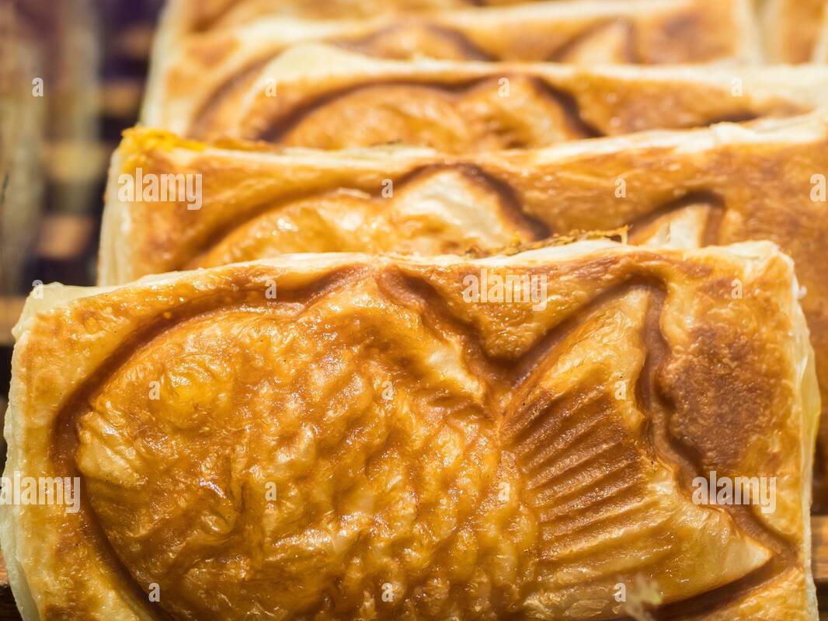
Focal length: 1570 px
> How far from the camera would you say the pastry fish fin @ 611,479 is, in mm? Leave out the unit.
290
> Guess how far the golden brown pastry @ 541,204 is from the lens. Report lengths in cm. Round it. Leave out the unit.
32
